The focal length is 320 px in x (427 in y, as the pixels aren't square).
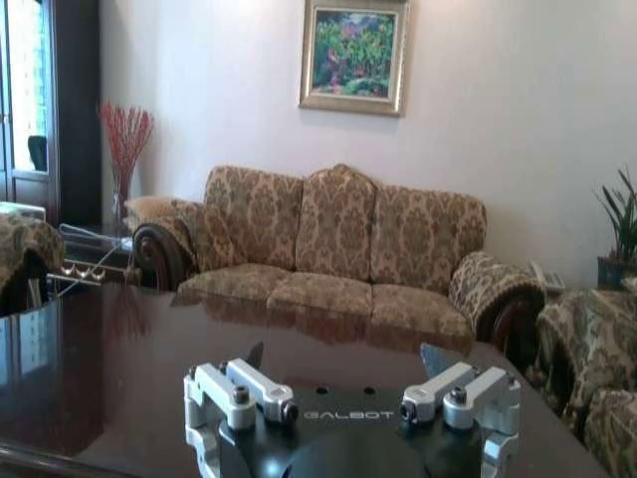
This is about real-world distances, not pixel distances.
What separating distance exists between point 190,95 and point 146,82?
1.372 feet

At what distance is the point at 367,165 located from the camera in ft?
8.450

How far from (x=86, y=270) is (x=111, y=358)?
154.1 centimetres

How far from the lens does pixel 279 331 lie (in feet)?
4.006

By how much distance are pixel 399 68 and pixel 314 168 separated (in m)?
0.872

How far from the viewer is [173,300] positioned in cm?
138.5

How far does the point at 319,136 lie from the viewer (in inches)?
102.79

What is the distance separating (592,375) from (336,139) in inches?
75.83

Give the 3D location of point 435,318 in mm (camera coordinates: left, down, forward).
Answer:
(-596, 288, 1689)

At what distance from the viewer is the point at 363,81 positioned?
99.37 inches

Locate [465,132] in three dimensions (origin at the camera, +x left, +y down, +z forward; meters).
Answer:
(-1.096, -0.638, 2.455)

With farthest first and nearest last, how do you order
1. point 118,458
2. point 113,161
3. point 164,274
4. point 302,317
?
point 113,161 > point 164,274 > point 302,317 > point 118,458

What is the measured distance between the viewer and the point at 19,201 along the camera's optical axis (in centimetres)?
257.7

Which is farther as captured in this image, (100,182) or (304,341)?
(100,182)

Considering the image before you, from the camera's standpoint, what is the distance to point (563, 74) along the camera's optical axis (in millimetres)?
2324

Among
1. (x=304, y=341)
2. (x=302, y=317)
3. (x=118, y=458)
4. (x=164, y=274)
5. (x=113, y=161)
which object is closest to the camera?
(x=118, y=458)

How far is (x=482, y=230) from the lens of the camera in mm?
2186

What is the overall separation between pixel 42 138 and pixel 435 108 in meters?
3.090

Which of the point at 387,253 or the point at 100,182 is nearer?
the point at 387,253

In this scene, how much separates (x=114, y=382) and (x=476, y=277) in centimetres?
173.4

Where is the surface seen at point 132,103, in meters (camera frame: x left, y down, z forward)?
(1.653, -0.931, 2.817)

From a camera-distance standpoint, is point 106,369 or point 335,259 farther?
point 335,259

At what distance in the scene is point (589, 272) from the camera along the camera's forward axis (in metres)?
2.390
